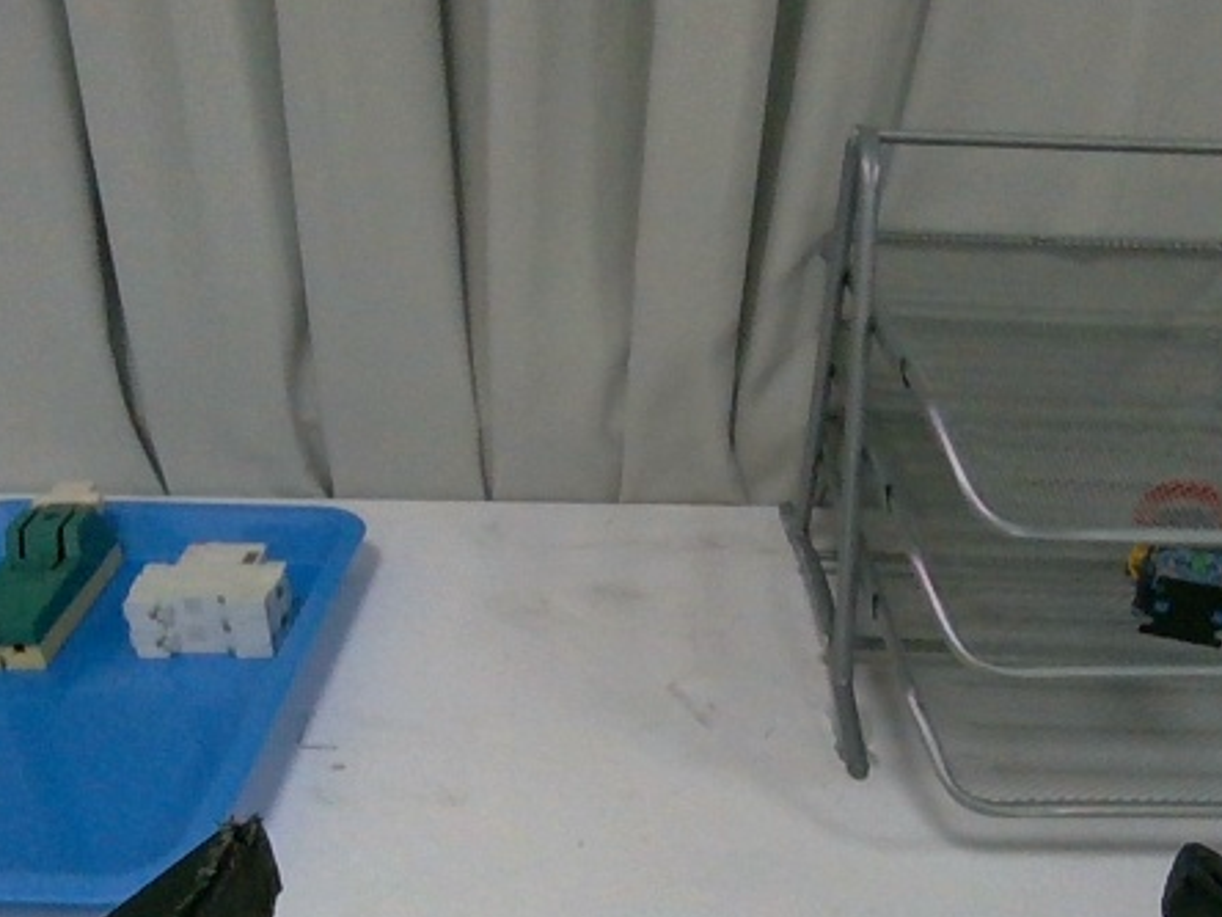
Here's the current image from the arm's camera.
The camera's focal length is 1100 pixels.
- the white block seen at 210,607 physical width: 0.082 m
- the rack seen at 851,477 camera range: 0.498 m
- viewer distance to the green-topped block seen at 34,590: 0.572 m
